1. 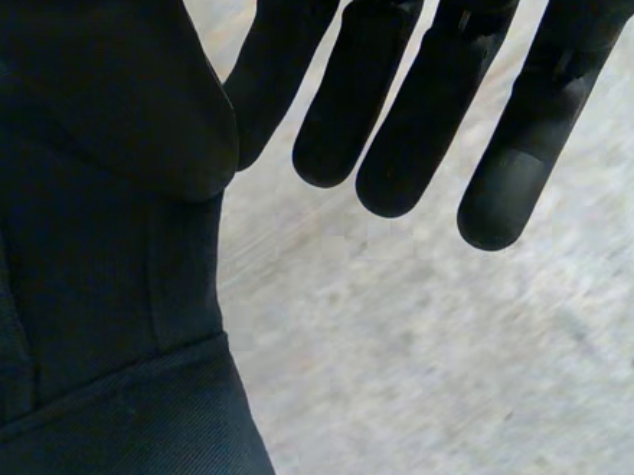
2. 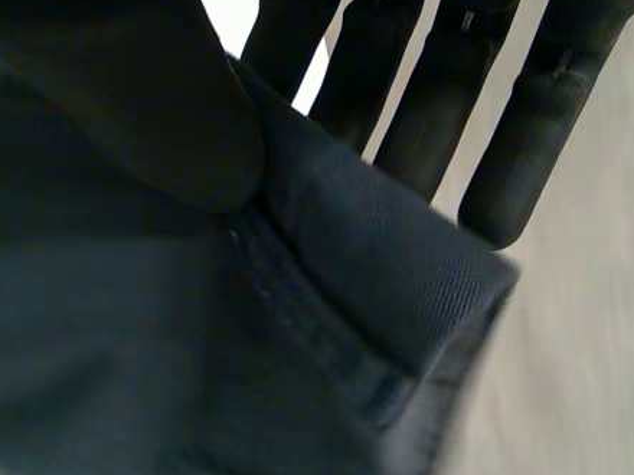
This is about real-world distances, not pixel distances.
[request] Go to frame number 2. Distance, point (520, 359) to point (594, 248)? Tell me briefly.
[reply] ~138 millimetres
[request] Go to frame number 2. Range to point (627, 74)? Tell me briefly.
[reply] 571 millimetres, roughly.
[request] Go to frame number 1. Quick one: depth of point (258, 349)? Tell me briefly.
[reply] 737 millimetres or so.
